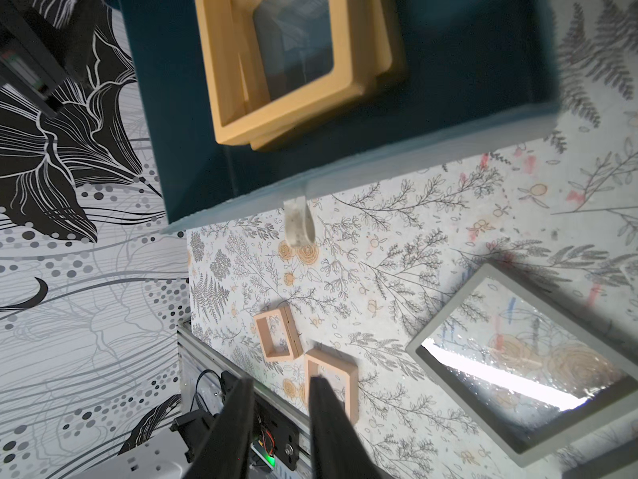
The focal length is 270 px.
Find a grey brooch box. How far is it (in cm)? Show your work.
Location: (509, 375)
Edge pixels: (480, 426), (580, 321)
Size in pixels = sqrt((580 - 480)^2 + (426 - 321)^2) = 145 px
Physical size: about 11.0 cm
Distance from the camera = focal length * physical size / size in pixels = 270 * 11.0 / 145 = 20.5 cm
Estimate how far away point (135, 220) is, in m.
0.601
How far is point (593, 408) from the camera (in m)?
0.189
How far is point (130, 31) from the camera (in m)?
0.174
